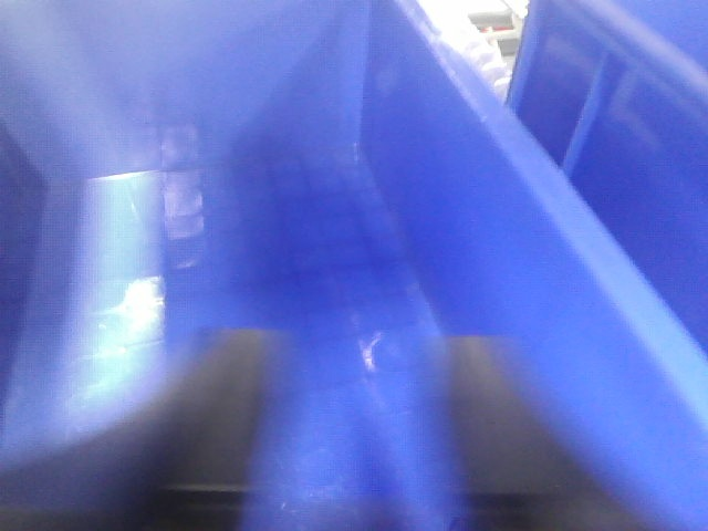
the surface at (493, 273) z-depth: 29 cm
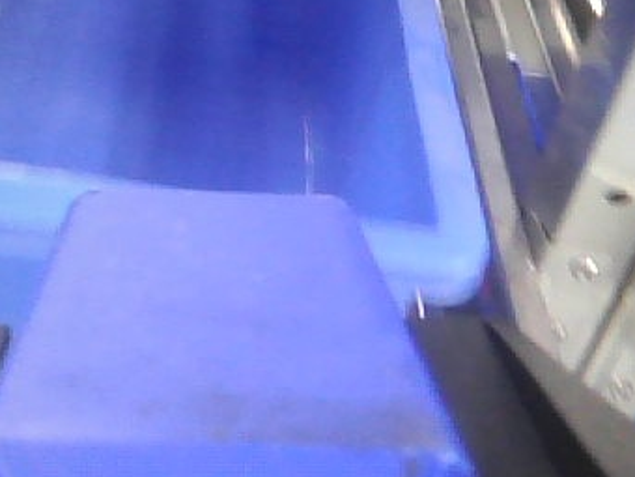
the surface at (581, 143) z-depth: 49 cm
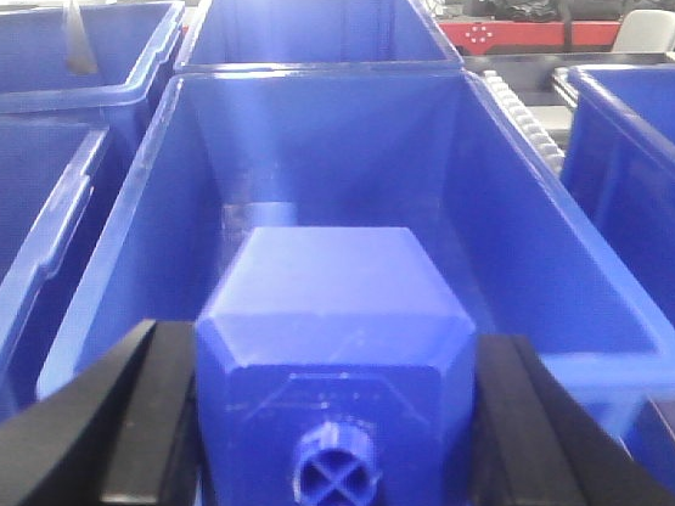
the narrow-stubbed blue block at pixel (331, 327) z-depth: 9 cm
